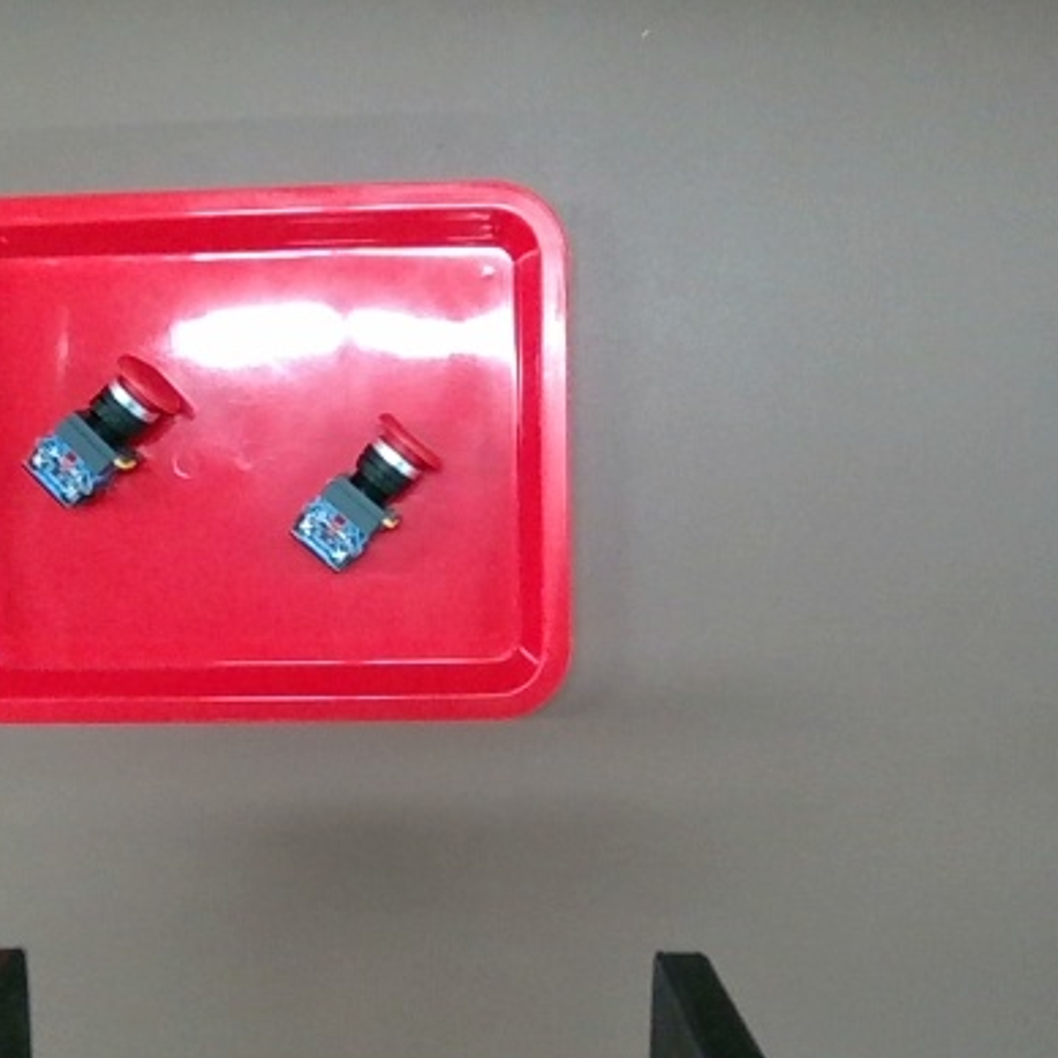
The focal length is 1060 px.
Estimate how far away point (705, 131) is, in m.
0.527
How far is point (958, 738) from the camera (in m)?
0.550
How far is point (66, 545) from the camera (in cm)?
55.5
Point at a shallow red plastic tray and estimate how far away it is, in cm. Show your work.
Pixel: (308, 311)
Edge pixels: (231, 192), (240, 717)
Size in pixels = √((240 − 231)² + (717 − 192)²) = 525 px
True size ≈ 25.7 cm
Depth = focal length × true size / size in pixels = 1060 × 25.7 / 525 = 51.9 cm
